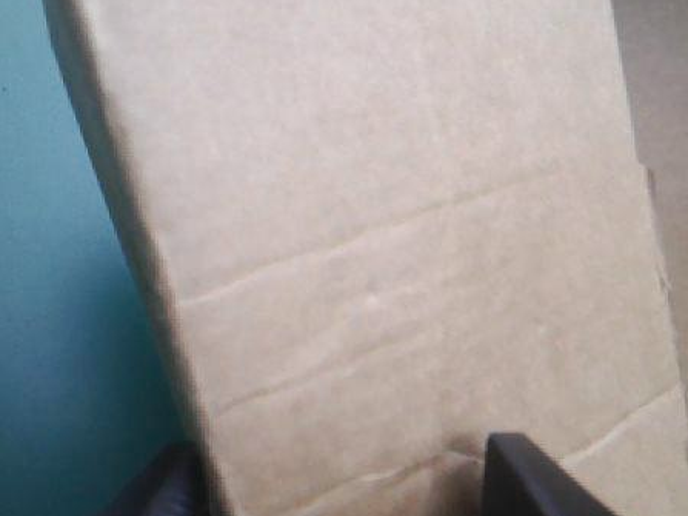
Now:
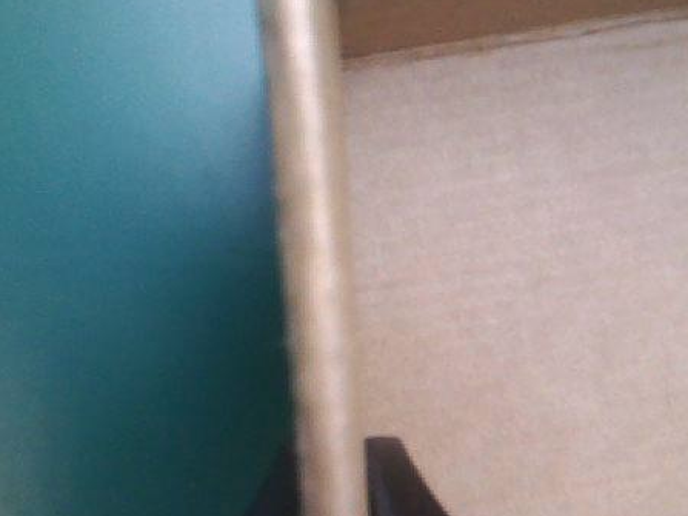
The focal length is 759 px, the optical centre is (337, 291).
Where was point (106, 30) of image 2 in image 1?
[38, 176]
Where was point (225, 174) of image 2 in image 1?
[108, 243]
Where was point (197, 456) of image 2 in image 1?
[104, 397]
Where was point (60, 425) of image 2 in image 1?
[21, 387]
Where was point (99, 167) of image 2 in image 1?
[37, 244]
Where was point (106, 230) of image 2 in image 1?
[43, 276]
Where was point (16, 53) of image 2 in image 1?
out of view
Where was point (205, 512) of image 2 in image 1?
[111, 428]
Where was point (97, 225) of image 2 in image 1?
[38, 274]
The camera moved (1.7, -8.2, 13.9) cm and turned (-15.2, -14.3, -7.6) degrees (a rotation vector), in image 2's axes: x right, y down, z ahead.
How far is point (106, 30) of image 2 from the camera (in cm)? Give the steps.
In image 1: (38, 176)
Lens distortion: small
Corrected for the turn = (38, 176) rotated by (15.2, 14.3, 7.6) degrees = (257, -58)
Parallax in x = 257 - 106 = 151 px
Pixels from centre = 257 - 337 = -80 px
Depth = (focal length · move right - pixels from centre · move ahead) / parallax = (759 · 1.7 - (-80) · 13.9) / 151 = (1290.3 - (-1112)) / 151 = 2402.3 / 151 = 15.9 cm
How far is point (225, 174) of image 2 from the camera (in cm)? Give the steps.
In image 1: (108, 243)
Lens distortion: small
Corrected for the turn = (108, 243) rotated by (15.2, 14.3, 7.6) degrees = (319, 20)
Parallax in y = 20 - 174 = -154 px
Pixels from centre = 20 - 291 = -271 px
Depth = (focal length · move down - pixels from centre · move ahead) / parallax = (759 · (-8.2) - (-271) · 13.9) / (-154) = (-6223.8 - (-3766.9)) / (-154) = -2456.9 / (-154) = 16.0 cm
